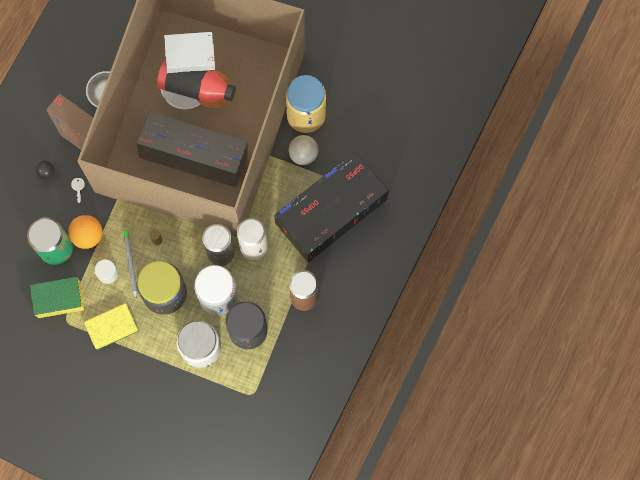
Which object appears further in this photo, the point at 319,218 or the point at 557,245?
the point at 557,245

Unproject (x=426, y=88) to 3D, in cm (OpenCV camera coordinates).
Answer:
(21.1, -30.0, 290.9)

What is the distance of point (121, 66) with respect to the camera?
2.73 m

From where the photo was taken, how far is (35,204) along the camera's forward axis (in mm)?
2852

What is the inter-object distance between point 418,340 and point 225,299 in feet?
3.60

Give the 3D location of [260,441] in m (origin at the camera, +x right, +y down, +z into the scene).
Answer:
(-0.111, 0.377, 2.752)

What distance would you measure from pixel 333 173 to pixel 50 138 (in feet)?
1.86

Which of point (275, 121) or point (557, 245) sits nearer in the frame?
point (275, 121)

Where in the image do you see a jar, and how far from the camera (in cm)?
(306, 103), 275.3 cm

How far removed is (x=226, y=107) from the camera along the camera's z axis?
2892 millimetres

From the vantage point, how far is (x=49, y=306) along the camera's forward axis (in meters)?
2.77

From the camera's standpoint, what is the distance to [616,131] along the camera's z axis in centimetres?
381.9

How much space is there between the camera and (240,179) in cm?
286.0

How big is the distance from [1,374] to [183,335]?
369 millimetres

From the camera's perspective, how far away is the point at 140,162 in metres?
2.87

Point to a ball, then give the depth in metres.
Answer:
(45, 170), 2.832 metres

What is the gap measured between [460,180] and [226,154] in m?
1.13

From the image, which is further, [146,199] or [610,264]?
[610,264]

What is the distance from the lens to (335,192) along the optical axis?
2.78 meters
